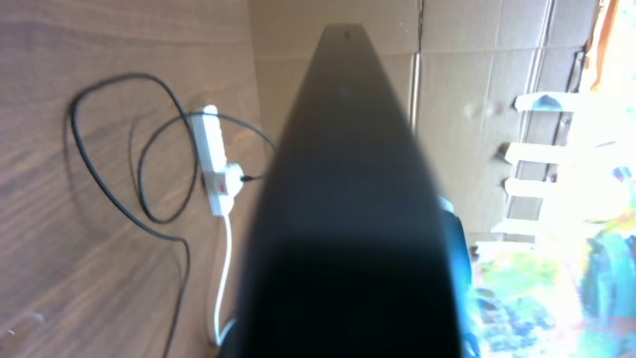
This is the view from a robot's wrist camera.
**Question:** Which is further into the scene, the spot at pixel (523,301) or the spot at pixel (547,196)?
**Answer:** the spot at pixel (523,301)

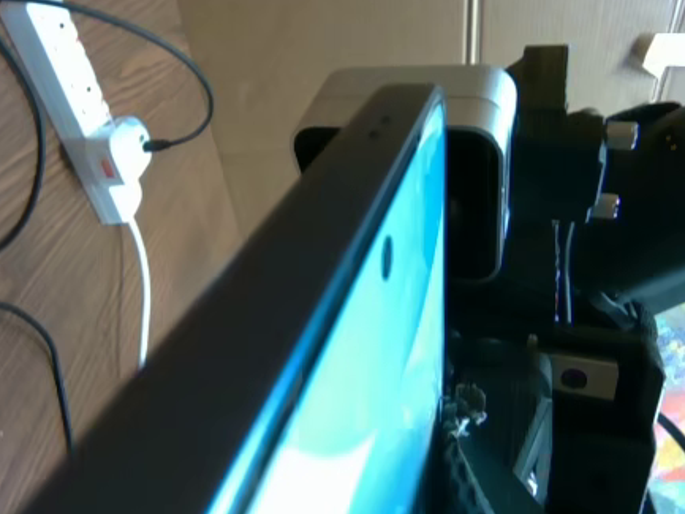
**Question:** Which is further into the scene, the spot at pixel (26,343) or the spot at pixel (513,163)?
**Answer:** the spot at pixel (26,343)

